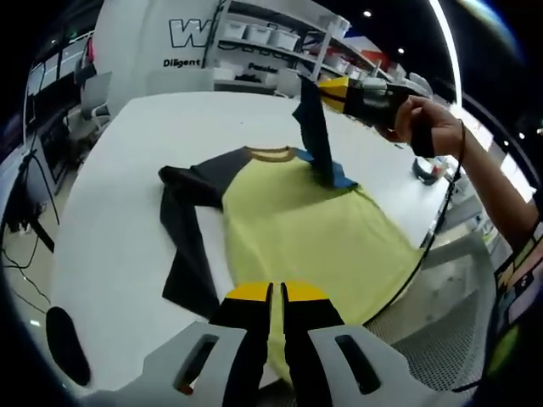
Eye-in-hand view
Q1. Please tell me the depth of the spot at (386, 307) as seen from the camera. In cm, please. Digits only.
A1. 19.4

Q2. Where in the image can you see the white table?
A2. (127, 186)

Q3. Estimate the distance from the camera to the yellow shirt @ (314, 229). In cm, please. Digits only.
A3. 27.8

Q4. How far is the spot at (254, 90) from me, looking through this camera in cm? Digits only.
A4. 219.4

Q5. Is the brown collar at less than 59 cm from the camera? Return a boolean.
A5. true

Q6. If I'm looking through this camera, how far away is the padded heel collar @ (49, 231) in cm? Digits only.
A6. padded heel collar not visible

